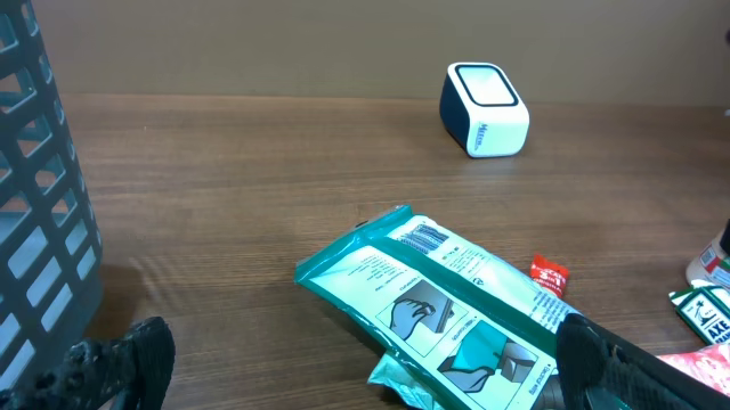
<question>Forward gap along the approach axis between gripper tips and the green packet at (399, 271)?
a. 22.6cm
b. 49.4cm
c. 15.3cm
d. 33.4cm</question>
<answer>c</answer>
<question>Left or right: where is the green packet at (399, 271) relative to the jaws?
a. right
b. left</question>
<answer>a</answer>
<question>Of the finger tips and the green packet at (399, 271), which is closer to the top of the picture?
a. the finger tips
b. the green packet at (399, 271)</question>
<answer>b</answer>
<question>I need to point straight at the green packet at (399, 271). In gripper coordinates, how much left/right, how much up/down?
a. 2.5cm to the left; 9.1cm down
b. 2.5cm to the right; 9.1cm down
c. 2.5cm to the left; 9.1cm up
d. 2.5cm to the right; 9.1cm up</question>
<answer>b</answer>
